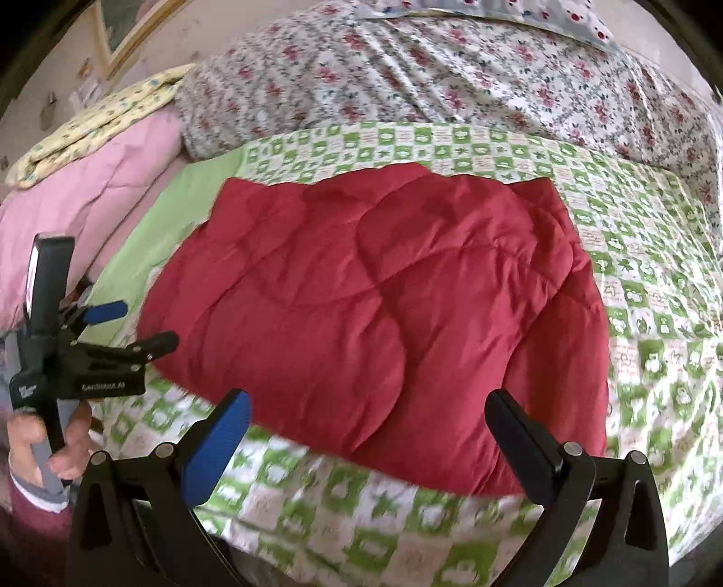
Query: What depth would a depth sensor at the camera report for pixel (x=196, y=210)? Use centimeters. Leave out the unit.
Result: 57.7
Query: Report the point-to-point distance between pixel (x=225, y=322) and pixel (x=303, y=356). Use centimeters. Leave out the unit.
Result: 8.4
Query: Where along the depth axis is pixel (x=225, y=322), counting from the camera? Use centimeters. Leave out the unit.
Result: 20.9
Query: Pixel (x=518, y=429) is less than 15 centimetres from camera, true?
Result: Yep
Query: Report the depth value at pixel (x=377, y=189). Use centimeters. Leave out the unit.
Result: 26.0
